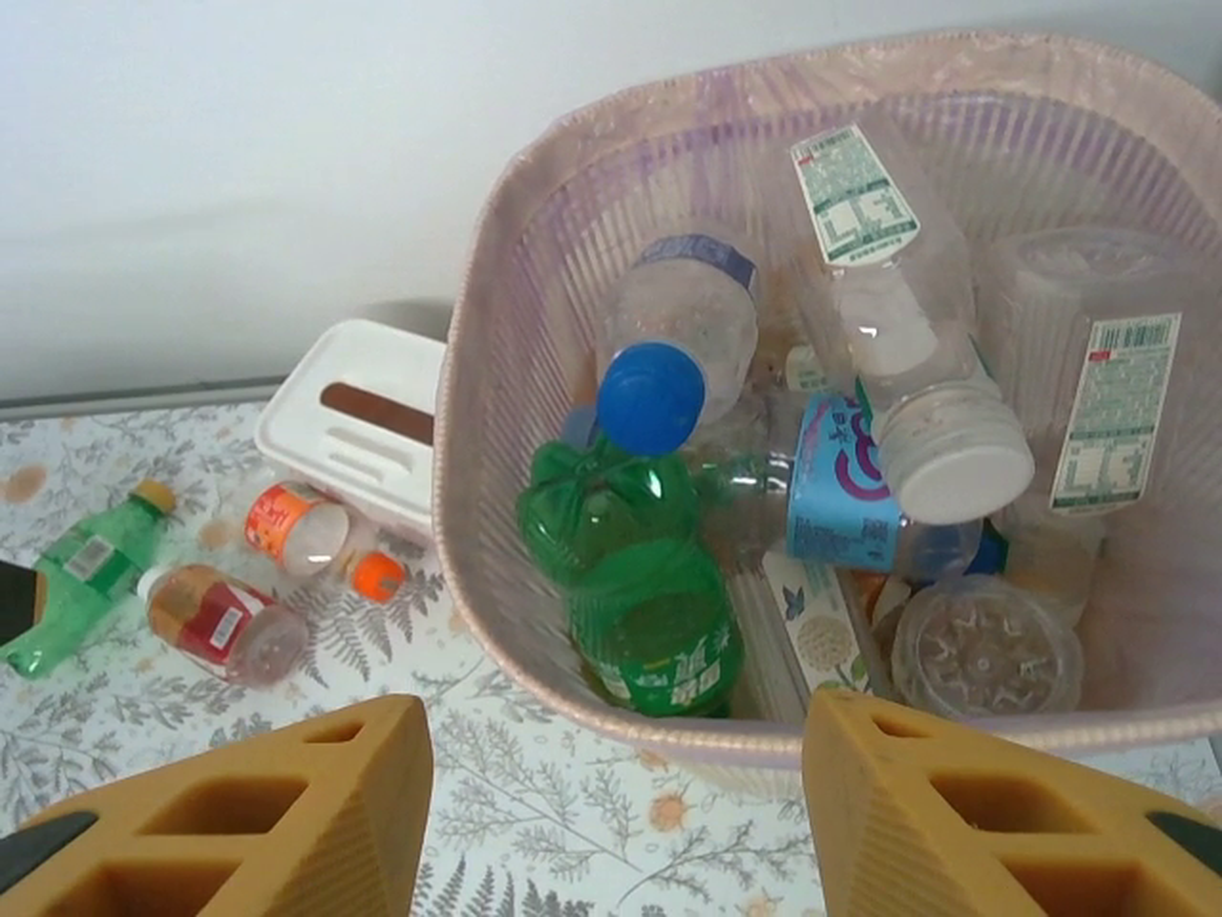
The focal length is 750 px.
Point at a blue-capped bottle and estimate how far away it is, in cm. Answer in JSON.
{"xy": [661, 383], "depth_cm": 21.0}
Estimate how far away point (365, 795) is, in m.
0.072
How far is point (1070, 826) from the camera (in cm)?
6.4
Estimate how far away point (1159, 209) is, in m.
0.256
